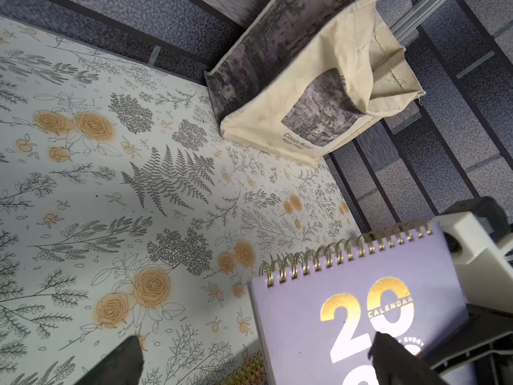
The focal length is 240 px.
What's the distance from the claw tips to the cream tote bag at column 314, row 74? 0.447 meters
